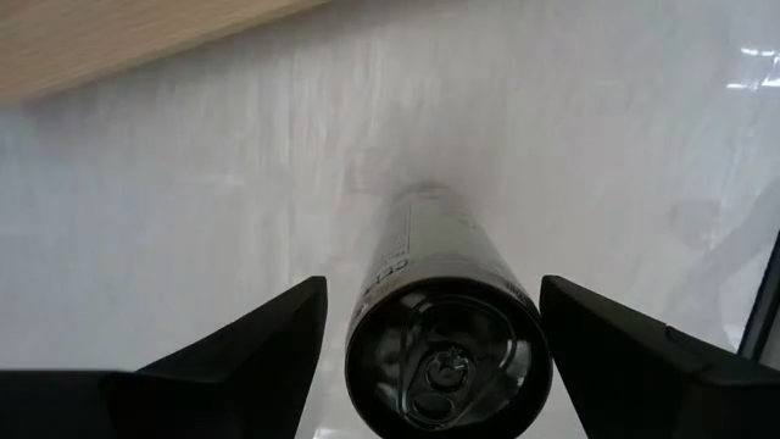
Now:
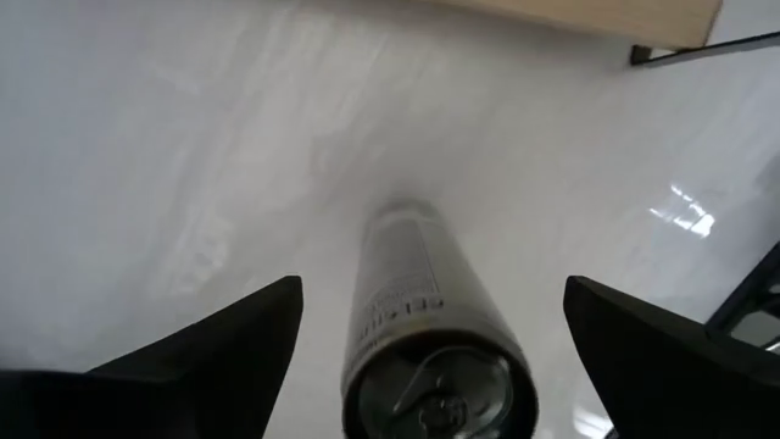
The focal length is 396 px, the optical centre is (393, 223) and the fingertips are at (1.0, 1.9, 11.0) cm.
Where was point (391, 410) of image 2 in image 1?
[394, 374]
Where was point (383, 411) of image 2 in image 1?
[385, 377]
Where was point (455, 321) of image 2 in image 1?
[419, 273]
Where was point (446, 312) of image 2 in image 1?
[410, 269]
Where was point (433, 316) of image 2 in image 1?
[398, 277]
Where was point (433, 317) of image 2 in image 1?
[398, 278]
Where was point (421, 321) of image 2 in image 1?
[387, 285]
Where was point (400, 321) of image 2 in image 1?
[372, 293]
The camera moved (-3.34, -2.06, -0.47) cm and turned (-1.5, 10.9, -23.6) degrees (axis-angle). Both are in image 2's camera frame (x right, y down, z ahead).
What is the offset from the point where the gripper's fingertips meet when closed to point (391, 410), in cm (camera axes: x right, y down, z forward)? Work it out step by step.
Match in image 1: (394, 374)
Lens distortion: small
With the camera's turn undone = (394, 374) rotated by (1.5, -10.9, 23.6) degrees = (260, 339)
Shift in x = 260 − 391 = -131 px
Pixels from centre = 260 − 393 = -133 px
Depth = (focal length × move right − pixels from centre × move ahead) / shift = (396 × (-3.34) − (-133) × (-0.47)) / (-131) = (-1322.64 − 62.51) / (-131) = -1385.15 / (-131) = 10.6 cm
Right of the camera = (x − centre x) × depth / focal length = (391 − 393) × 10.6 / 396 = -0.1 cm
Down from the camera = (y − centre y) × depth / focal length = (410 − 223) × 10.6 / 396 = 5.0 cm
From the fingertips = (right, down, depth) − fingertips = (-0.1, 5.0, 10.6) − (1.0, 1.9, 11.0) = (-1.1, 3.1, -0.4) cm
Is that point where the fingertips would close? no
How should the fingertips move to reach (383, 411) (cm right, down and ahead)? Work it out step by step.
Match in image 1: (385, 377)
Lens distortion: small
With the camera's turn undone = (385, 377) rotated by (1.5, -10.9, 23.6) degrees = (250, 339)
Shift in x = 250 − 383 = -133 px
Pixels from centre = 250 − 393 = -143 px
Depth = (focal length × move right − pixels from centre × move ahead) / shift = (396 × (-3.34) − (-143) × (-0.47)) / (-133) = (-1322.64 − 67.21) / (-133) = -1389.85 / (-133) = 10.4 cm
Right of the camera = (x − centre x) × depth / focal length = (383 − 393) × 10.4 / 396 = -0.3 cm
Down from the camera = (y − centre y) × depth / focal length = (411 − 223) × 10.4 / 396 = 4.9 cm
From the fingertips = (right, down, depth) − fingertips = (-0.3, 4.9, 10.4) − (1.0, 1.9, 11.0) = (-1.3, 3.0, -0.6) cm
Is that point where the fingertips would close? no
